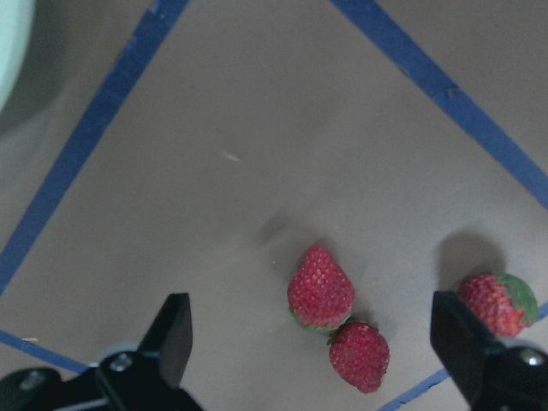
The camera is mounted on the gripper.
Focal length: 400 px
Suppose a fan blew on the blue tape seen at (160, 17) from the side that faces the centre of the picture. Which way would it get pushed, right or left? Return JSON.

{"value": "left"}

On which side should I place a label so it stays clear of the blue tape, left or right? Return JSON.

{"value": "right"}

Taking min over x of the image's centre point and the pale mint-green plate seen at (10, 23), which would be picked, the centre or the object? Return JSON.

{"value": "the object"}

